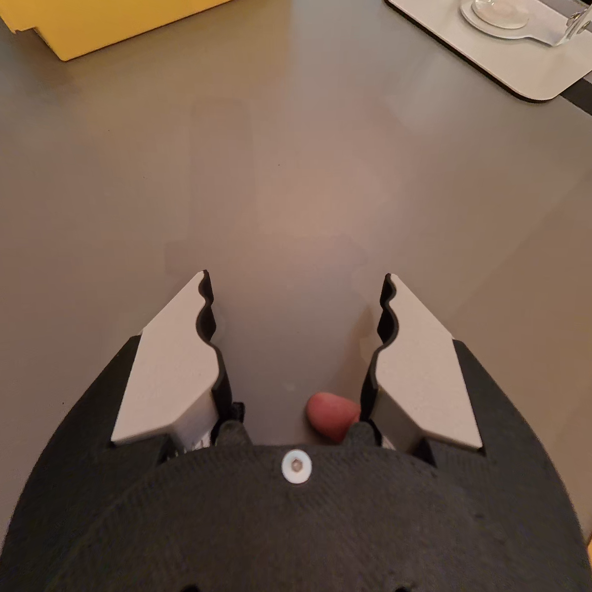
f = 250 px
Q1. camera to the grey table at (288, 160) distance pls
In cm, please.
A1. 19.9 centimetres

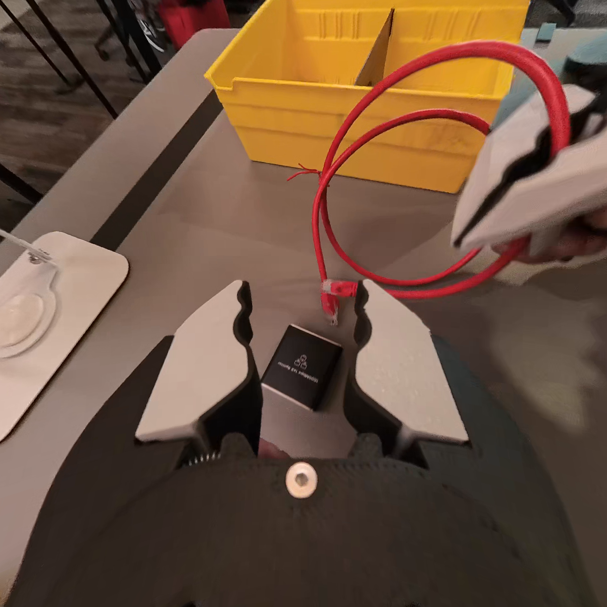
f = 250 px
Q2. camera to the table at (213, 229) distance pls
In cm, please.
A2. 31.1 centimetres

